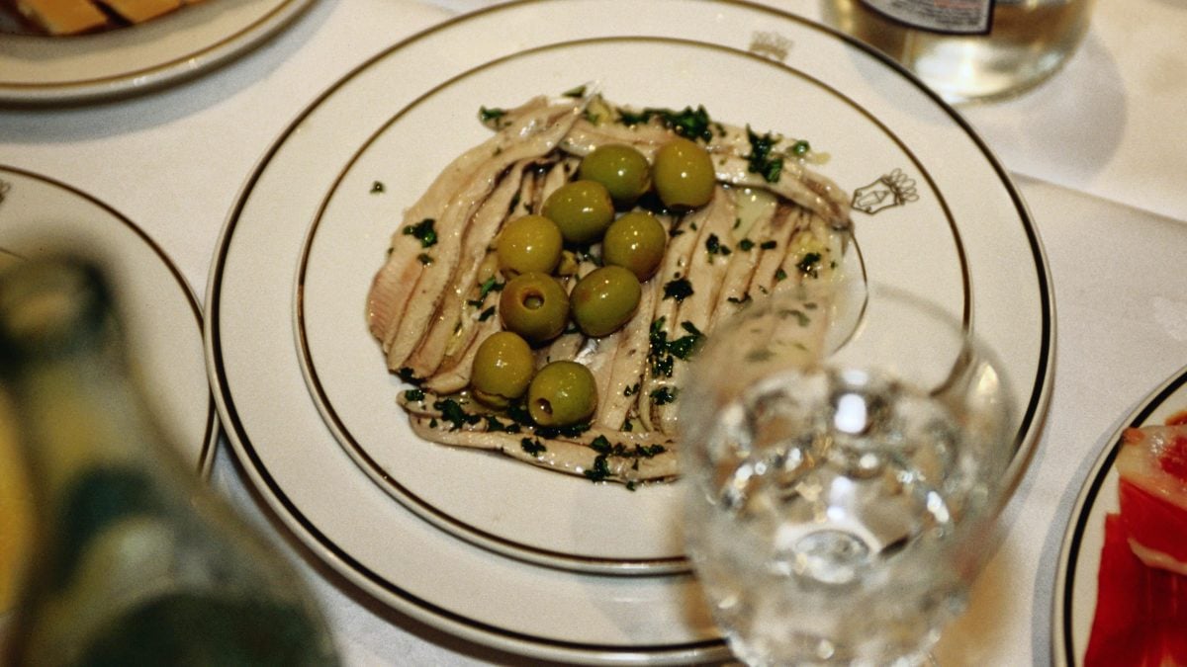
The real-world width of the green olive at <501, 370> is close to nineteen millimetres.
